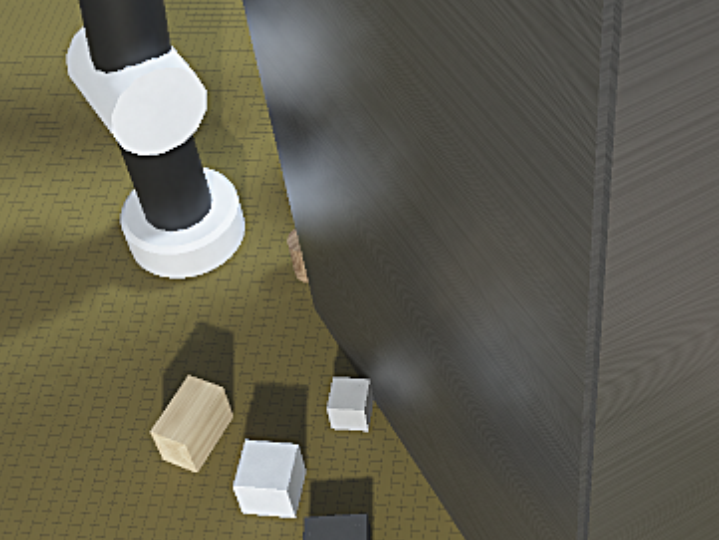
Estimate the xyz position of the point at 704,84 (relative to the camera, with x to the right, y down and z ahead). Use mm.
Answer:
(100, -54, 360)

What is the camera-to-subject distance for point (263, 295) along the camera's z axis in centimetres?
91.3

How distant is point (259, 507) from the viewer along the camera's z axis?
787 mm

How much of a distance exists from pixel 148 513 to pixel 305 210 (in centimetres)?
22.2

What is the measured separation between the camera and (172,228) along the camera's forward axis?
0.91 meters

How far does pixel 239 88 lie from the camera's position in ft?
3.49

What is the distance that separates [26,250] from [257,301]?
7.65 inches

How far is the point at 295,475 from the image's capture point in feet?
2.58

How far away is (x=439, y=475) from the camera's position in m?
0.76

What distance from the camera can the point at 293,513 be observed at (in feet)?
2.58

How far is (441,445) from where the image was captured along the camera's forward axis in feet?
2.35

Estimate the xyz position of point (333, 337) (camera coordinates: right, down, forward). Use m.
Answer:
(-0.018, 0.048, 0.880)
